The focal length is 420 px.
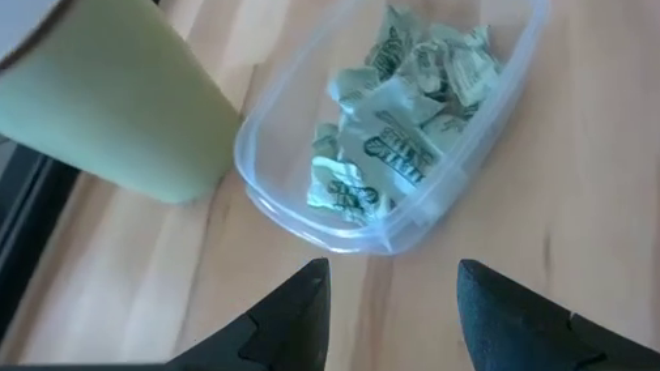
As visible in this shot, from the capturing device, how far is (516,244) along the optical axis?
16.7 cm

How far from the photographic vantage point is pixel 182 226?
0.25 m

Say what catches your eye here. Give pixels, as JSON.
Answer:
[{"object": "bin", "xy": [277, 200]}]

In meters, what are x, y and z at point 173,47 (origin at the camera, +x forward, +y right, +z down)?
(0.210, -0.075, -0.066)

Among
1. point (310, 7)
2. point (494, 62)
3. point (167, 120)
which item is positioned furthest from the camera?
point (310, 7)

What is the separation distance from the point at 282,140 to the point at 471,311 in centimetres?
14.4

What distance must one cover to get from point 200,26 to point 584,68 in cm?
27.0

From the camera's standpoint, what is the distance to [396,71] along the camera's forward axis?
7.74 inches

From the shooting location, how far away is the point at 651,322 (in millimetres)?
136

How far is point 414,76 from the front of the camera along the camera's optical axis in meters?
0.20

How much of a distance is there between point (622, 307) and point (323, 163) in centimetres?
13.7

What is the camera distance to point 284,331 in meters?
0.07

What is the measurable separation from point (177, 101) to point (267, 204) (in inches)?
3.20

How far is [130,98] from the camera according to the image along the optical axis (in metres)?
0.19

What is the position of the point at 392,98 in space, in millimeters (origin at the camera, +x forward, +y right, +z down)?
(163, 24, -33)

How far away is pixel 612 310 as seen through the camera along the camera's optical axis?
143 millimetres

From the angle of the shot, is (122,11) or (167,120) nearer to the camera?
(122,11)

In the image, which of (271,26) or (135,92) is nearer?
(135,92)
